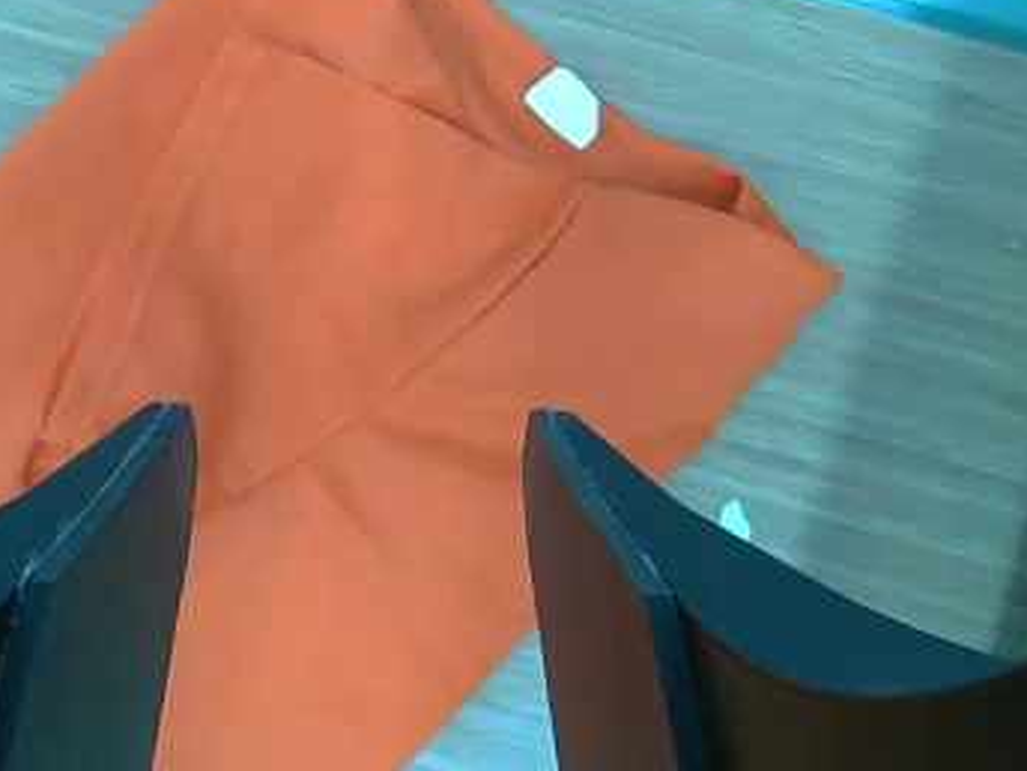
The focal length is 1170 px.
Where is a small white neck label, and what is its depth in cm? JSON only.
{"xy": [562, 100], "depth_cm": 38.1}
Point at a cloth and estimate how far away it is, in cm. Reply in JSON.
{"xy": [297, 219], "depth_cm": 38.6}
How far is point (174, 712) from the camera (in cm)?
36.4
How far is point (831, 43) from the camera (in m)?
0.40
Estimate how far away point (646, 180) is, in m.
0.38
